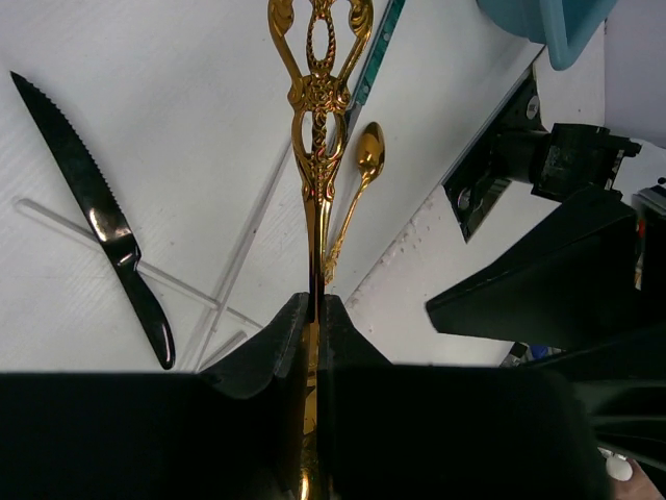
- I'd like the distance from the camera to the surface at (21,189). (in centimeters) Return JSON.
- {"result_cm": 22.0}
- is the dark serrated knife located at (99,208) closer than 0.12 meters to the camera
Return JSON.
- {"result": false}
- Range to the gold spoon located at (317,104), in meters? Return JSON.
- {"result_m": 0.114}
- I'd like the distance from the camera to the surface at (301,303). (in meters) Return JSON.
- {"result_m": 0.133}
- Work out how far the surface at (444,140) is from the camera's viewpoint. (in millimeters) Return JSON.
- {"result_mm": 447}
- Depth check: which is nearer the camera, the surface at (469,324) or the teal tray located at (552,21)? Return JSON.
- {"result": "surface at (469,324)"}
